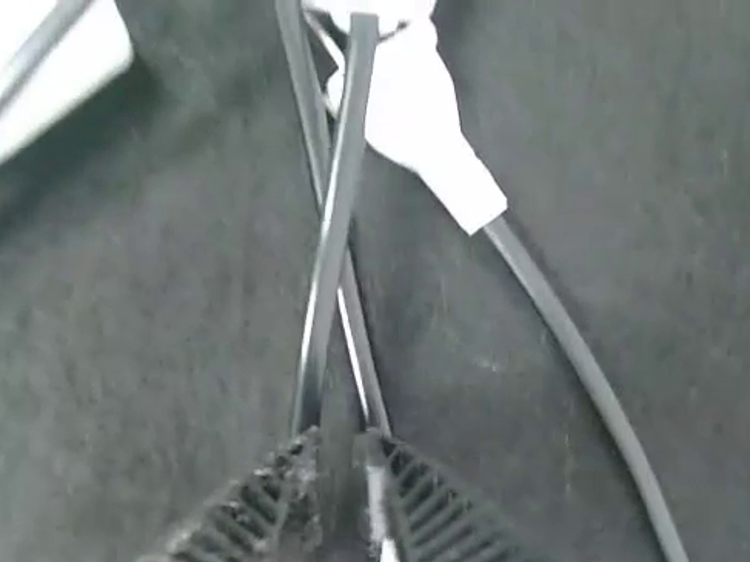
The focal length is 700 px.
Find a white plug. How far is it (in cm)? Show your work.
Pixel: (411, 111)
Edges: (383, 153), (459, 121)
Apparent size = sqrt((459 - 383)**2 + (153 - 121)**2) = 82 px
Actual size ~ 1.6 cm
Distance from the camera = focal length * actual size / apparent size = 700 * 1.6 / 82 = 13.7 cm
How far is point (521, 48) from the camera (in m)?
0.146
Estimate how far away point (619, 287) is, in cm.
15.3
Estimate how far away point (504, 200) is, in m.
0.139
